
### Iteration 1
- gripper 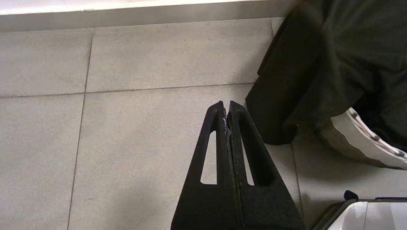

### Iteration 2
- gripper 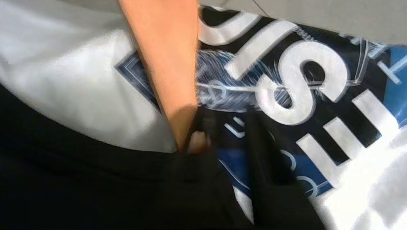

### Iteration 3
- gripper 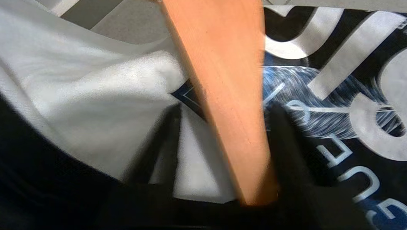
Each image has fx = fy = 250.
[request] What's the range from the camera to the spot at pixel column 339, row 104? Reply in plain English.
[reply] The spot at pixel column 339, row 104 lies at roughly 10.0 cm from the camera.
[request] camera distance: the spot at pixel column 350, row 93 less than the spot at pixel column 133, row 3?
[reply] Yes.
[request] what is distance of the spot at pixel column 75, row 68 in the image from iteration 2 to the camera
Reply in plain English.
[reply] The camera sees the spot at pixel column 75, row 68 in the image from iteration 2 at a depth of 17.1 cm.
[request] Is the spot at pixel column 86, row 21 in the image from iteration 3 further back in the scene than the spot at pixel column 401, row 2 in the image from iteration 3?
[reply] No.
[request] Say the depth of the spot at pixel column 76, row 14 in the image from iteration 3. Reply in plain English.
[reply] By my estimate, the spot at pixel column 76, row 14 in the image from iteration 3 is 44.9 cm from the camera.
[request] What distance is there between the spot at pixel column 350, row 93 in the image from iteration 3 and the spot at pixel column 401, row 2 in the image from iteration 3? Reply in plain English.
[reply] The distance separating the spot at pixel column 350, row 93 in the image from iteration 3 and the spot at pixel column 401, row 2 in the image from iteration 3 is roughly 77.9 cm.
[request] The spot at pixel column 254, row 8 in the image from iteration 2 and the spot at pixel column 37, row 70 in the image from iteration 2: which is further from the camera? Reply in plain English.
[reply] Measured from the camera, the farther of the spot at pixel column 254, row 8 in the image from iteration 2 and the spot at pixel column 37, row 70 in the image from iteration 2 is the spot at pixel column 254, row 8 in the image from iteration 2.
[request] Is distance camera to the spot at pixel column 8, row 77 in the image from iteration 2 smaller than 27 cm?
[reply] Yes.
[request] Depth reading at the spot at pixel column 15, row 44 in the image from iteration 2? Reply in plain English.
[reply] The camera is separated from the spot at pixel column 15, row 44 in the image from iteration 2 by 16.8 cm.
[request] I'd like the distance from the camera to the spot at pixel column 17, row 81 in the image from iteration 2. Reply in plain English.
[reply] The estimated depth of the spot at pixel column 17, row 81 in the image from iteration 2 from the camera is 15.8 cm.
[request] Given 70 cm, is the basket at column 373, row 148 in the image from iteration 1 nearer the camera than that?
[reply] Yes.
